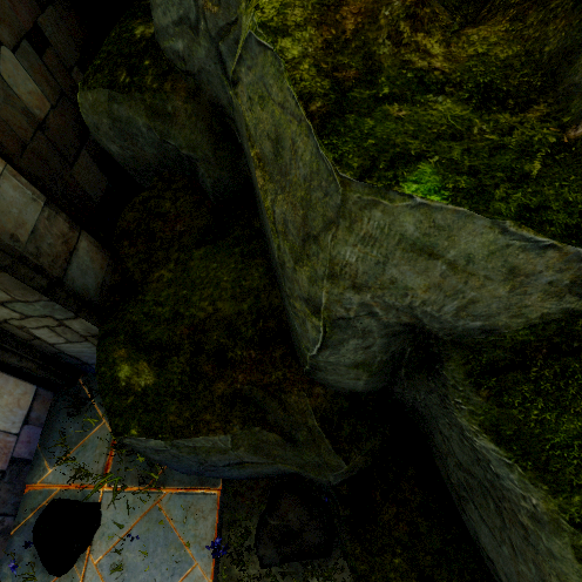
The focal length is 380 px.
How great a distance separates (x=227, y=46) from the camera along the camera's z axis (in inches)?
90.0

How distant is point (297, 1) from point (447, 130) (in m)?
0.89

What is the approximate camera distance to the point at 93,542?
11.0 feet

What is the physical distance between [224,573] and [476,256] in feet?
11.0

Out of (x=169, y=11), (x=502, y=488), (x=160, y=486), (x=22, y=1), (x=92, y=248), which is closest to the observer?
(x=502, y=488)

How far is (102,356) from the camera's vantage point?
2726mm

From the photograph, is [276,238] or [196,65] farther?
[196,65]

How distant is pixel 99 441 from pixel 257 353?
2.28m

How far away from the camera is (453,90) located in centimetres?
151

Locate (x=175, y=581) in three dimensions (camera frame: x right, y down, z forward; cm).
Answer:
(-95, 235, 313)

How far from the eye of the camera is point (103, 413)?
150 inches

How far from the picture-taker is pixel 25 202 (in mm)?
2397

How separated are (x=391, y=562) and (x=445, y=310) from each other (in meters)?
1.87

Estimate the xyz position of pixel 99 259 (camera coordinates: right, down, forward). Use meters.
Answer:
(-1.62, -0.27, 3.04)

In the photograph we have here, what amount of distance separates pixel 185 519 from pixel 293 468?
1.23 m

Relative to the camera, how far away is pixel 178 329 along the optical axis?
273 centimetres

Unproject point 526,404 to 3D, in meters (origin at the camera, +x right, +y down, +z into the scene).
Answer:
(0.89, 0.42, 1.52)

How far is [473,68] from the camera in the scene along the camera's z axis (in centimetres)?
156

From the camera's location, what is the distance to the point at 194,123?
117 inches

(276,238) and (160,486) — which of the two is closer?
(276,238)

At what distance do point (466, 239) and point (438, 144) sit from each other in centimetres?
37

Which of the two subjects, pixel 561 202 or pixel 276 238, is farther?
pixel 276 238

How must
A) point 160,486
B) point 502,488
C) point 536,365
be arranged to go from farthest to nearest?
point 160,486 → point 502,488 → point 536,365
